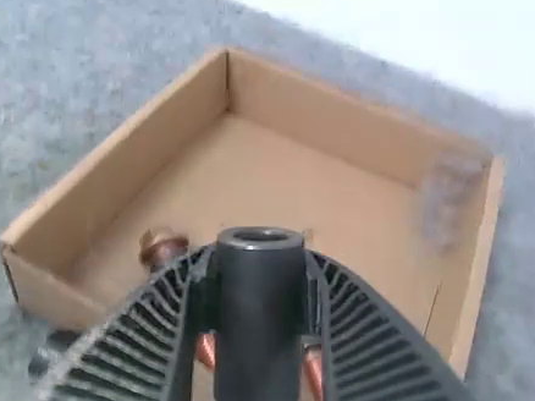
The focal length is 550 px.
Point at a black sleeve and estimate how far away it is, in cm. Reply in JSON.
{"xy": [257, 324], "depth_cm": 10.6}
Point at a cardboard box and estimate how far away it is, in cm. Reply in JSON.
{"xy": [356, 130], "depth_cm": 27.6}
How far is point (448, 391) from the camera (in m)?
0.076
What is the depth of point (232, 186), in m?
0.263
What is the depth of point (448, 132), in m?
0.260
